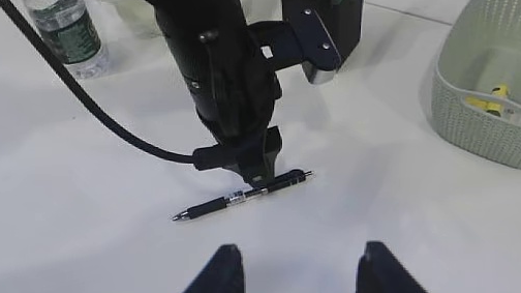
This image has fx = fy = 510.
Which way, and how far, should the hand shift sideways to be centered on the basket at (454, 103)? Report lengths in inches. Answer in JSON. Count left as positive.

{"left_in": -6.2}

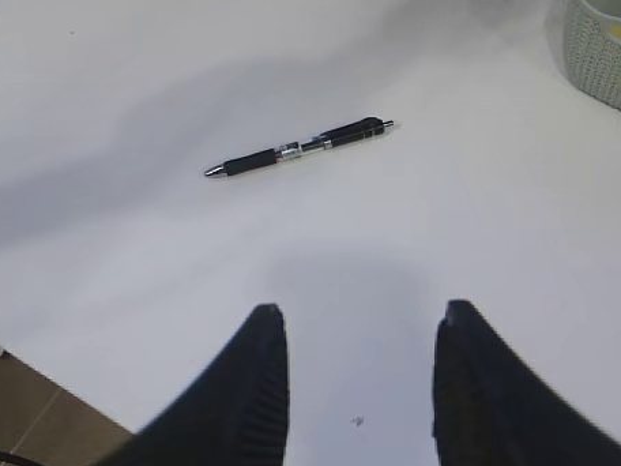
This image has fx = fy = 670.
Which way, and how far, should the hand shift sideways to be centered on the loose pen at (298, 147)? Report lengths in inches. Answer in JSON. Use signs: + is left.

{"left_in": 1.5}

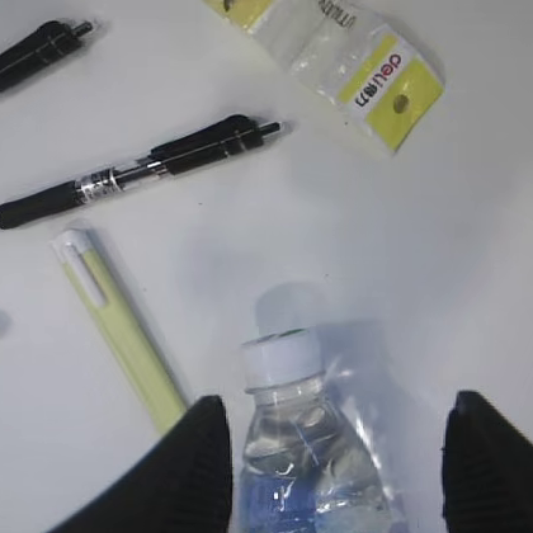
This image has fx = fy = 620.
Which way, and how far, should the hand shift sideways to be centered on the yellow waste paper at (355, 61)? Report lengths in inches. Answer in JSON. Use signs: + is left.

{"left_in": -0.5}

